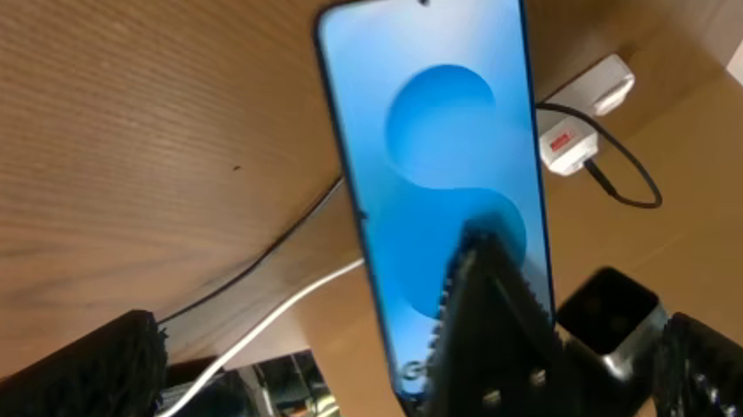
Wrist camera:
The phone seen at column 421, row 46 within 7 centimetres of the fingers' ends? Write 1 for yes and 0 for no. 0
